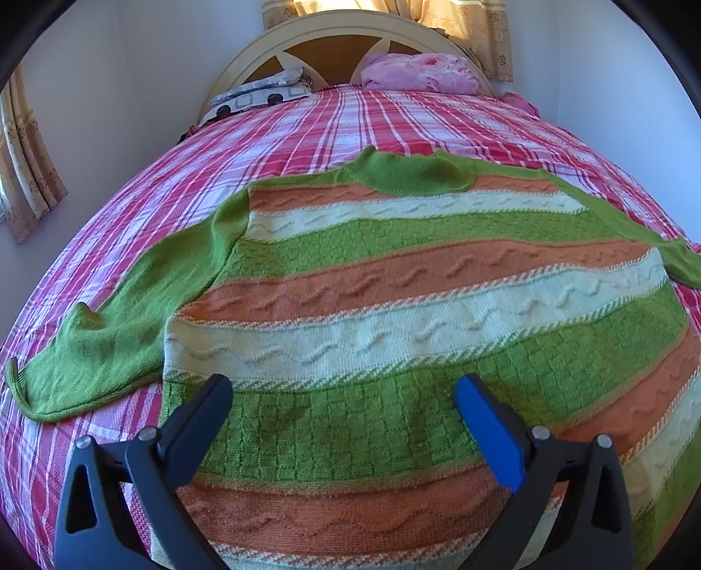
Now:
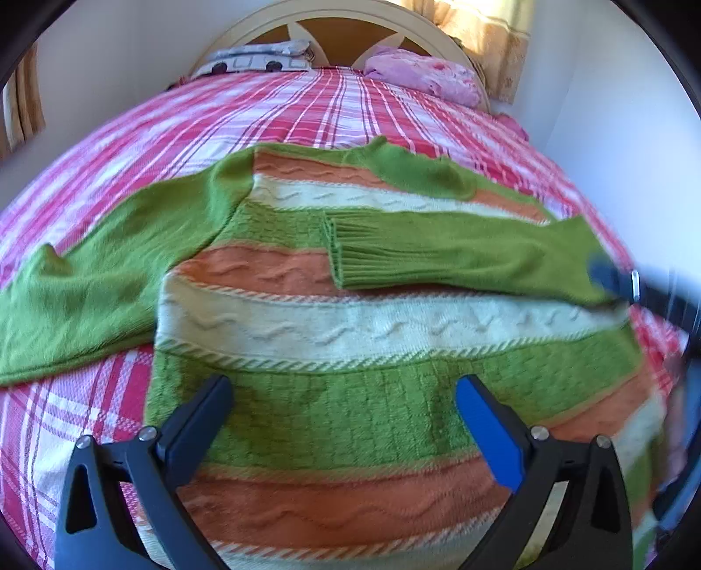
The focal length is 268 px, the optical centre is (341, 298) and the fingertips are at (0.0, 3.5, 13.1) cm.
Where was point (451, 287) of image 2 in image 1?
[442, 286]
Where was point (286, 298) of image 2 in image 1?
[275, 324]
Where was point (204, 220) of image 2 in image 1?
[209, 264]
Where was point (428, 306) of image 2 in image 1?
[414, 312]
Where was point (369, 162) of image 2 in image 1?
[360, 175]
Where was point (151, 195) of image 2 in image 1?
[163, 248]
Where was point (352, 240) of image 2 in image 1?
[339, 257]
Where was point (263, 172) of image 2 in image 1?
[257, 210]
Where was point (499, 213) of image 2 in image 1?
[503, 195]
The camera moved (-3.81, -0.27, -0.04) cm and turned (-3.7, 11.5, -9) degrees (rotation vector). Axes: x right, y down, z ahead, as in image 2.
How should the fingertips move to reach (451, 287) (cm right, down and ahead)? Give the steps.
Match in image 1: (442, 286)
Lens distortion: small
With the camera's turn undone = (442, 286) rotated by (3.7, -11.5, 9) degrees = (386, 281)
Disparity in x = 386 - 451 = -65 px
Pixels from centre = 386 - 341 = 45 px
Depth = (focal length * move right - pixels from centre * move ahead) / disparity = (268 * (-3.81) - 45 * (-0.04)) / (-65) = (-1021.08 - (-1.8)) / (-65) = -1019.28 / (-65) = 15.7 cm
Right of the camera: about 6.9 cm
Down from the camera: about -0.7 cm
From the fingertips = (right, down, depth) - fingertips = (6.9, -0.7, 15.7) - (0.0, 3.5, 13.1) = (6.9, -4.2, 2.6) cm
Is that point where the fingertips would close? no
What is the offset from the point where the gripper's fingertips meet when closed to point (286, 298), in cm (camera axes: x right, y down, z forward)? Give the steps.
Match in image 1: (275, 324)
Lens distortion: small
With the camera's turn undone = (275, 324) rotated by (3.7, -11.5, 9) degrees = (212, 292)
Disparity in x = 212 - 286 = -74 px
Pixels from centre = 212 - 341 = -129 px
Depth = (focal length * move right - pixels from centre * move ahead) / disparity = (268 * (-3.81) - (-129) * (-0.04)) / (-74) = (-1021.08 - 5.16) / (-74) = -1026.24 / (-74) = 13.9 cm
Right of the camera = (x - centre x) * depth / focal length = (286 - 341) * 13.9 / 268 = -2.9 cm
Down from the camera = (y - centre y) * depth / focal length = (298 - 298) * 13.9 / 268 = 0.0 cm
From the fingertips = (right, down, depth) - fingertips = (-2.9, 0.0, 13.9) - (0.0, 3.5, 13.1) = (-2.9, -3.5, 0.8) cm
Is that point where the fingertips would close? no
